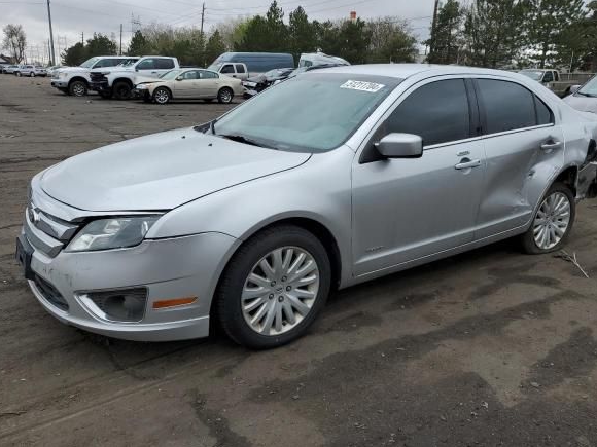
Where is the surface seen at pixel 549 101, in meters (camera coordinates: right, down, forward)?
(2.17, -1.06, 4.93)

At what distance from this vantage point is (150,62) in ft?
84.6

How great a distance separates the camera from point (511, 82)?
184 inches

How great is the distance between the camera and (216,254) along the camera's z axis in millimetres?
2960

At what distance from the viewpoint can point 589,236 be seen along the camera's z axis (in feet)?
18.9

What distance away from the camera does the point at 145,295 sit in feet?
9.53

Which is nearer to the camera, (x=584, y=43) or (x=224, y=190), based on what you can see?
(x=224, y=190)

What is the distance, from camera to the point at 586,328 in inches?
147

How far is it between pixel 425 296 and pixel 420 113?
1.32 metres

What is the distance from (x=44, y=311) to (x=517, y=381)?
2.93m

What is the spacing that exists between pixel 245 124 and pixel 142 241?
1.61 m

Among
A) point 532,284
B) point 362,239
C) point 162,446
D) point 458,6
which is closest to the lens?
point 162,446

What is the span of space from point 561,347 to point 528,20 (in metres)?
53.6

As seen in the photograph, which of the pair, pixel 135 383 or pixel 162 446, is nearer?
pixel 162 446

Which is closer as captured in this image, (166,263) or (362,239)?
(166,263)

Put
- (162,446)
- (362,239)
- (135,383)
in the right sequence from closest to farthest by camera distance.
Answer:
1. (162,446)
2. (135,383)
3. (362,239)

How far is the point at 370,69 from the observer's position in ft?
14.3

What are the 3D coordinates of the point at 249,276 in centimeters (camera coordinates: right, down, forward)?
(-27, 29, 314)

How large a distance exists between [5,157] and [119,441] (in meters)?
8.17

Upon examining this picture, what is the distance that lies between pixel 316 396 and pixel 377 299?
52.0 inches

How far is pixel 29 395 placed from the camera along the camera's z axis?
288 cm

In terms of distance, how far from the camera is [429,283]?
444 centimetres

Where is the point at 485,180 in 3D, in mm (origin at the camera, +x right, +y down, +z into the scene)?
(1396, -323, 4256)
